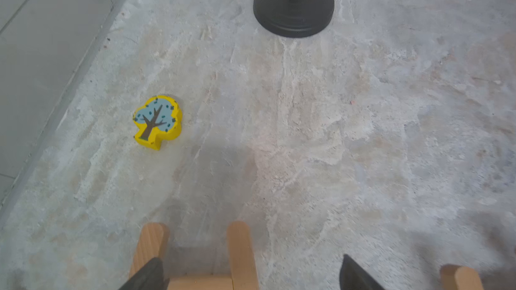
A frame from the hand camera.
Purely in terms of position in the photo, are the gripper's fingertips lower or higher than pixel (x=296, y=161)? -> Lower.
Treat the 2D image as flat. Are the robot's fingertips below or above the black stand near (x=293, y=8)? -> Below.
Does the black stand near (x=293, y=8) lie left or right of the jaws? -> Right.
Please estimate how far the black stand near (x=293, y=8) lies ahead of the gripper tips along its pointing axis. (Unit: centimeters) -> About 27.5 cm.
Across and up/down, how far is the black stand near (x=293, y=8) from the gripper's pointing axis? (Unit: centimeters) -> Right: 5.7 cm, up: 11.0 cm.
